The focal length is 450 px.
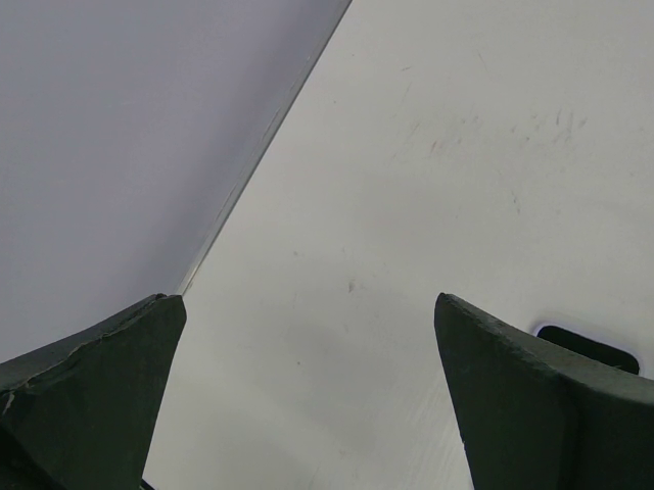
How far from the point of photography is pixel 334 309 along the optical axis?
16.21 inches

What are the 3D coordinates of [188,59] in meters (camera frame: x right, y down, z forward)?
(-0.137, -0.183, 0.432)

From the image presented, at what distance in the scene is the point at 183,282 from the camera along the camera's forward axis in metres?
0.479

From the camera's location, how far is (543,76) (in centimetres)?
42.8

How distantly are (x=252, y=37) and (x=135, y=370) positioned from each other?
1.480 feet

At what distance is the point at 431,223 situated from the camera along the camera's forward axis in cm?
41.1

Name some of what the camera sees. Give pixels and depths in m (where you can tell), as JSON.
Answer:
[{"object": "table", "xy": [442, 153], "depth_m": 0.432}, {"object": "flat phones", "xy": [586, 348]}]

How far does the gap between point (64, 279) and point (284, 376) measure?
23.0 centimetres

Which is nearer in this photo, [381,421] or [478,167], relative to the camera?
[381,421]

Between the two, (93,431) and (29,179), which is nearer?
(93,431)

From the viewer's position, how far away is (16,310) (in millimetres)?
389

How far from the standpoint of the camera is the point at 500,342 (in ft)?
0.328

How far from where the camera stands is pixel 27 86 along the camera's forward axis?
0.343m

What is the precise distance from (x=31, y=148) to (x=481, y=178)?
0.393 m

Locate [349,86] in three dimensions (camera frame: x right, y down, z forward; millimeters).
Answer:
(25, -175, 492)

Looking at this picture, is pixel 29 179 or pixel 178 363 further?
pixel 178 363

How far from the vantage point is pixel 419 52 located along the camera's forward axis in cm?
47.8

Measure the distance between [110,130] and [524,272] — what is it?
387mm
